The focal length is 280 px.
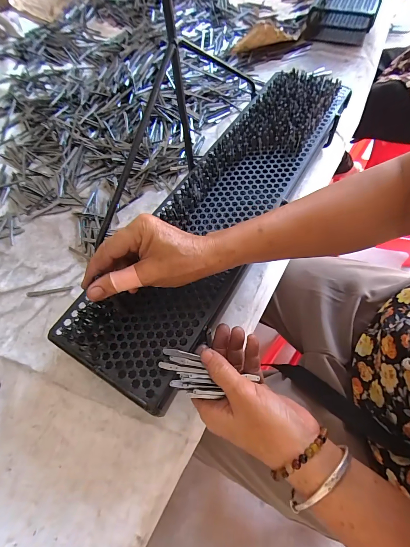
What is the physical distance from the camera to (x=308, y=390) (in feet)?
1.233

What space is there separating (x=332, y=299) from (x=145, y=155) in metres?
0.408

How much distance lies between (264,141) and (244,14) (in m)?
0.679

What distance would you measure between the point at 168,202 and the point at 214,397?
25.5 cm

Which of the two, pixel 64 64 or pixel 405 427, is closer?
pixel 405 427

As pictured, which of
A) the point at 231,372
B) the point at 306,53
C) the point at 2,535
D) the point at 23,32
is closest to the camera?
the point at 231,372

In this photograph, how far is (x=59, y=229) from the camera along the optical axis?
1.533ft

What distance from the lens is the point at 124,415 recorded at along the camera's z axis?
1.039ft

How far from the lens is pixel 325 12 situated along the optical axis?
69.2 cm

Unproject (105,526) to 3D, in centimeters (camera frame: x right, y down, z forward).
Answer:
(-9.7, 24.5, 27.3)

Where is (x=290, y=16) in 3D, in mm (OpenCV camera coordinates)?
(250, -749, 820)

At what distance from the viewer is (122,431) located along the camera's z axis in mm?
311

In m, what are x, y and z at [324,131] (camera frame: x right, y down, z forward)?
(0.191, -0.227, 0.450)

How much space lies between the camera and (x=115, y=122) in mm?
577

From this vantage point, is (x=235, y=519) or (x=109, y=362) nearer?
(x=109, y=362)

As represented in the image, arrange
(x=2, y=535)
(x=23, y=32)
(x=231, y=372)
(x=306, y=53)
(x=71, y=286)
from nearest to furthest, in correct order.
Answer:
(x=231, y=372) < (x=2, y=535) < (x=71, y=286) < (x=306, y=53) < (x=23, y=32)

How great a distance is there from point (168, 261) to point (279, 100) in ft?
1.260

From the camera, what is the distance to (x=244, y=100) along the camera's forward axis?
23.89 inches

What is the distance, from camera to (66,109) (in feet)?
1.980

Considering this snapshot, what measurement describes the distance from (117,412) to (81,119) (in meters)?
0.562

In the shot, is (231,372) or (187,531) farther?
(187,531)

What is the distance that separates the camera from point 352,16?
2.244ft

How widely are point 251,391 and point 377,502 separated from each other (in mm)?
112
